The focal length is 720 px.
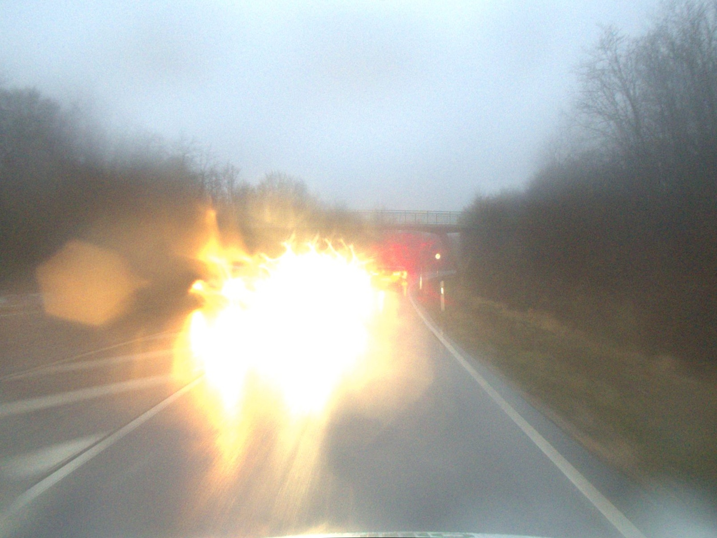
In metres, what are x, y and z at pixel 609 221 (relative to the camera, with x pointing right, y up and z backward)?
(8.97, 1.63, -25.63)

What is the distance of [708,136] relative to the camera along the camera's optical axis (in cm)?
2684

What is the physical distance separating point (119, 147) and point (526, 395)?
1622 inches

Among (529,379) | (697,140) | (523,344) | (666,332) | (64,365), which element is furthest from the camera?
(697,140)

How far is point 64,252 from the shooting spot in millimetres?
33002

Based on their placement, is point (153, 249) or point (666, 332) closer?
point (666, 332)

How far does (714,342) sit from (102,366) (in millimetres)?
12516

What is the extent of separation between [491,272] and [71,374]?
3657 centimetres

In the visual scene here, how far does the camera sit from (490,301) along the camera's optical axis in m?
31.7

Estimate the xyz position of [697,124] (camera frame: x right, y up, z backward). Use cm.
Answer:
(1273, 517, -2681)

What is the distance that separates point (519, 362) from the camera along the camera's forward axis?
12229 millimetres

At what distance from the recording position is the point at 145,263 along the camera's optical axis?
1718 inches

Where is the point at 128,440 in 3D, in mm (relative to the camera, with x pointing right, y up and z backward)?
(-2052, -1461, -6544)

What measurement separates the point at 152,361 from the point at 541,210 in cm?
2302

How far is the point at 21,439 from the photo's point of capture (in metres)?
6.77

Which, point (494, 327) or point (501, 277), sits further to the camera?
point (501, 277)

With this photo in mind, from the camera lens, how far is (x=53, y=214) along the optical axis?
35080mm

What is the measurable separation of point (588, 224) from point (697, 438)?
67.3ft

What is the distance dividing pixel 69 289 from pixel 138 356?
74.2ft

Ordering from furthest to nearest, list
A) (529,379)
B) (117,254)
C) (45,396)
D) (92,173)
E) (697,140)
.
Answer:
(117,254) > (92,173) > (697,140) > (529,379) > (45,396)

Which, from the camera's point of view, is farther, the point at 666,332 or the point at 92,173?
the point at 92,173

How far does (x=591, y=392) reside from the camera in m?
9.24

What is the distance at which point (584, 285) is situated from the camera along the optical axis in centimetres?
2348
